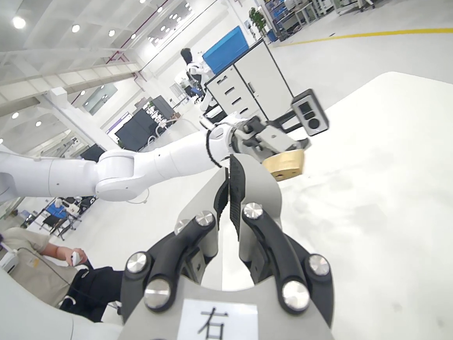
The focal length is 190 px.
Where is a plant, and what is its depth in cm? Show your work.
Location: (257, 17)
Edges: (250, 9), (264, 28)
Size in pixels = sqrt((264 - 250)^2 + (28 - 9)^2) = 24 px
Real size ≈ 66.5 cm
Depth = focal length * real size / size in pixels = 190 * 66.5 / 24 = 526.5 cm
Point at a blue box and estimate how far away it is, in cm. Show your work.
Location: (233, 45)
Edges: (207, 64), (244, 36)
Size in pixels = sqrt((244 - 207)^2 + (64 - 36)^2) = 46 px
Real size ≈ 44.1 cm
Depth = focal length * real size / size in pixels = 190 * 44.1 / 46 = 182.2 cm
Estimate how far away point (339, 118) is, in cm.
49.5
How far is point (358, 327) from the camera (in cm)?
20.4
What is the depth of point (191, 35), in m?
5.711
